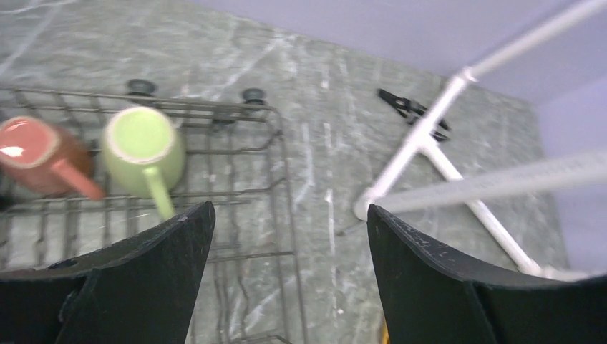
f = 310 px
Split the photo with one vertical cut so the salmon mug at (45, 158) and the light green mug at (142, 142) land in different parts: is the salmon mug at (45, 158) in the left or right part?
left
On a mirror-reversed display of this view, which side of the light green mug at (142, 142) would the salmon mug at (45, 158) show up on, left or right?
right
